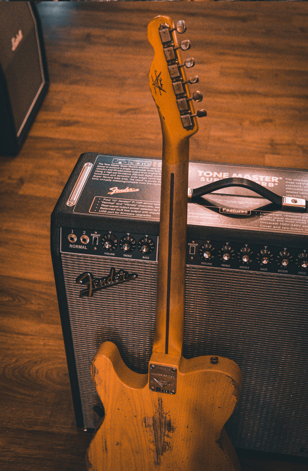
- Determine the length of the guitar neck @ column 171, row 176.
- 0.63 m
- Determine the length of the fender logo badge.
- 0.13 m
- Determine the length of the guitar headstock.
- 0.22 m
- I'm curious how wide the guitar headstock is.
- 0.08 m
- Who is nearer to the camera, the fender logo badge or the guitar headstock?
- the guitar headstock
